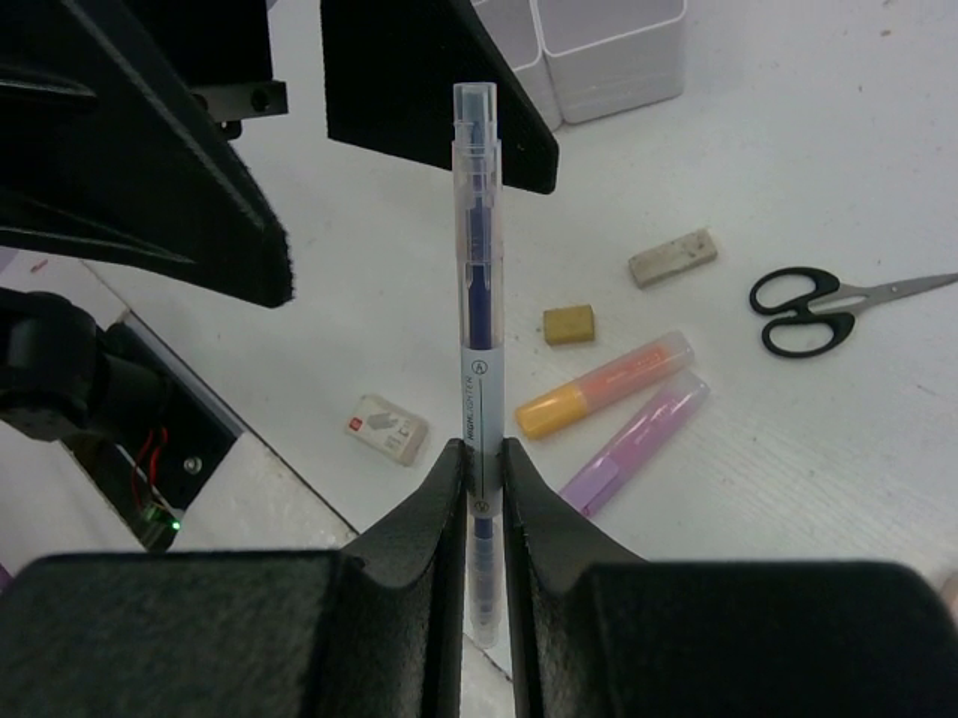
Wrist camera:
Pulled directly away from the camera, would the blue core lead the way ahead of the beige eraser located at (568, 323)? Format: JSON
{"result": "no"}
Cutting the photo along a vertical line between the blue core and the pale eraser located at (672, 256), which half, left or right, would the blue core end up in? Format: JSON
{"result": "left"}
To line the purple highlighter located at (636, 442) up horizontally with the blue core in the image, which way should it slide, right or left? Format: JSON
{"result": "left"}
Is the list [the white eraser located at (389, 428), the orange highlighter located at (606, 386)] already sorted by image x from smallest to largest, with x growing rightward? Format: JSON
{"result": "yes"}
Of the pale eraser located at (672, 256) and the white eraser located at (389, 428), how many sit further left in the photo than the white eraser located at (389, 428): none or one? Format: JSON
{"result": "none"}
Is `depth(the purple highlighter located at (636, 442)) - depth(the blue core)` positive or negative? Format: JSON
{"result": "positive"}
